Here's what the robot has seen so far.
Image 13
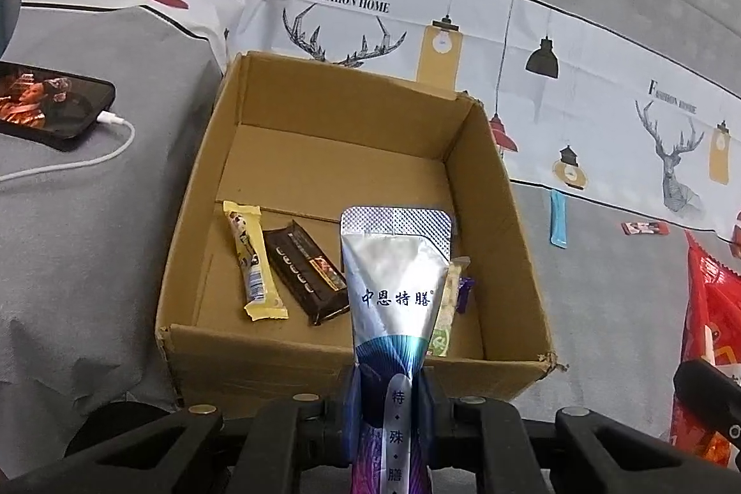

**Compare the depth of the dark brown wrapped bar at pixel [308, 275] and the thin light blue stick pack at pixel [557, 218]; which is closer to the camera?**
The dark brown wrapped bar is in front.

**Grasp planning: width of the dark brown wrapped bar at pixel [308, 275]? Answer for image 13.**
Maybe 47 mm.

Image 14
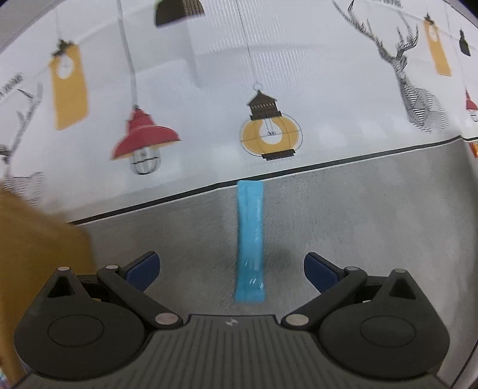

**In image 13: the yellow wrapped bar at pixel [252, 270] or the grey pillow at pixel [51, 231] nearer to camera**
That would be the grey pillow.

